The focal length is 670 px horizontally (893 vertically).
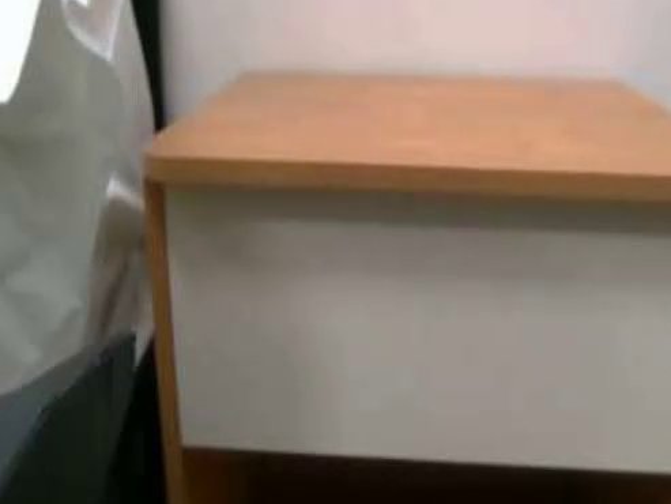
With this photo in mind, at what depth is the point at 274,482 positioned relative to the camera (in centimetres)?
78.9

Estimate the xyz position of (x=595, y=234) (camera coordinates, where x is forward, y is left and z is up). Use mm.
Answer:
(406, -160, 8)

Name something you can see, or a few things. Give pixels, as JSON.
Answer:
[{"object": "table", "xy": [457, 131]}]

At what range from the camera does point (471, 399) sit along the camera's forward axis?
441mm

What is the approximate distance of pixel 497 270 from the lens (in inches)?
16.41

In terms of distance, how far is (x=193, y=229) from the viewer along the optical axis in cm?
43.2

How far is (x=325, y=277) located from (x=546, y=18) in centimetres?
39.7

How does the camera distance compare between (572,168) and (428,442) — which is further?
(428,442)

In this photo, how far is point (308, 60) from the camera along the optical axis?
73.0 centimetres

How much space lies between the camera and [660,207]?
0.398m

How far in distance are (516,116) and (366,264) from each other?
0.177 meters

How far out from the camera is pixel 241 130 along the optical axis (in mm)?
478

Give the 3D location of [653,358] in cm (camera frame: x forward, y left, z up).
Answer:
(42.3, -20.7, -5.2)

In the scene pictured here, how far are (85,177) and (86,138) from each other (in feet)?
0.047

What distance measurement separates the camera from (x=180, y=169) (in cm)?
41.0

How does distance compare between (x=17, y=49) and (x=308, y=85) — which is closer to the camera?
(x=17, y=49)

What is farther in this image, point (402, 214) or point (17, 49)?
point (402, 214)

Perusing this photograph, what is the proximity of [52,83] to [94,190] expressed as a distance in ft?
0.165
